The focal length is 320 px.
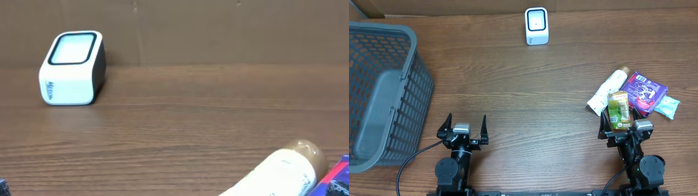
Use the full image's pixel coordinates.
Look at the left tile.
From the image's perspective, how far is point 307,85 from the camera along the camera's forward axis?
0.530 meters

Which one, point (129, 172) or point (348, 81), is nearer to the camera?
point (129, 172)

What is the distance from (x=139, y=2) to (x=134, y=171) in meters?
0.344

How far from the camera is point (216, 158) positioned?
1.274ft

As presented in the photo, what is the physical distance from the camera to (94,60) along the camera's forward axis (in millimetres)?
518

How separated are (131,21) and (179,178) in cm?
36.1

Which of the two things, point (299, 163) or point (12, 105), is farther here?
point (12, 105)

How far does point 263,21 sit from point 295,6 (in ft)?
0.192

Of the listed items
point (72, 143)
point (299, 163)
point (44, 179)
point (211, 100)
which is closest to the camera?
point (299, 163)

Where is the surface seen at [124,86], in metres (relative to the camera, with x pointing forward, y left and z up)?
(0.575, 0.089, 0.021)

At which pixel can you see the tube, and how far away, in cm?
(267, 185), 28.3 cm

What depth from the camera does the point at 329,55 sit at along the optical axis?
1.960 feet

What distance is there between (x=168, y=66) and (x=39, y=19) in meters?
0.284

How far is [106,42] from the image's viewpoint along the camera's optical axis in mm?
645

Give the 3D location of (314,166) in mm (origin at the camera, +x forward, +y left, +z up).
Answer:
(306, -130, -63)

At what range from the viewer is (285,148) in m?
0.324

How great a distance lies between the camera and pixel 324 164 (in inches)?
12.55

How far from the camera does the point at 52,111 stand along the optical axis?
20.17 inches
